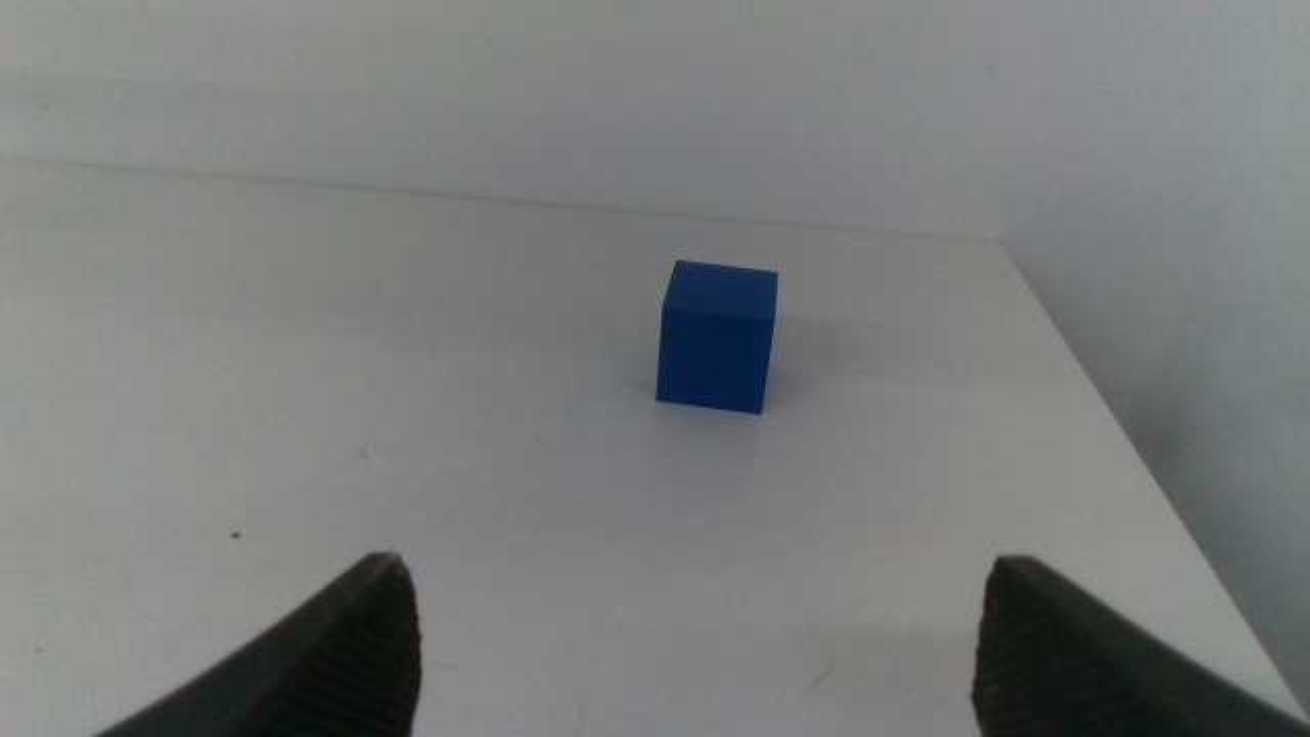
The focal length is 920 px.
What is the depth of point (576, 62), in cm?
60.5
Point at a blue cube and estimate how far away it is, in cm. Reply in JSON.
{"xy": [719, 336], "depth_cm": 42.1}
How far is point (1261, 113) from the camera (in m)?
0.579
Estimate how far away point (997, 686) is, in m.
0.113
